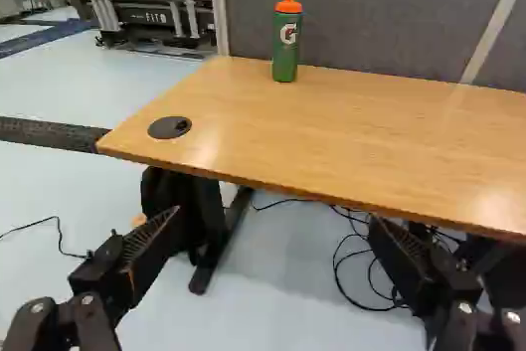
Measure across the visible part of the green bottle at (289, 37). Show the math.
Physical size ≈ 7.2 cm
Opposite edges: (273, 37), (299, 38)
Size in the image = √((299 − 273)² + (38 − 37)²) = 26 px
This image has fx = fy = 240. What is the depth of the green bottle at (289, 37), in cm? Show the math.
Distance from the camera = focal length × physical size / size in the image = 240 × 7.2 / 26 = 66.5 cm
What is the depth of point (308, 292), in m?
0.947
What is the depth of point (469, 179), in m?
0.435
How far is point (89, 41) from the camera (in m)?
3.394
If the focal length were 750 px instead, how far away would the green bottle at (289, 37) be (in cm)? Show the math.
Distance from the camera = focal length × physical size / size in the image = 750 × 7.2 / 26 = 207.7 cm
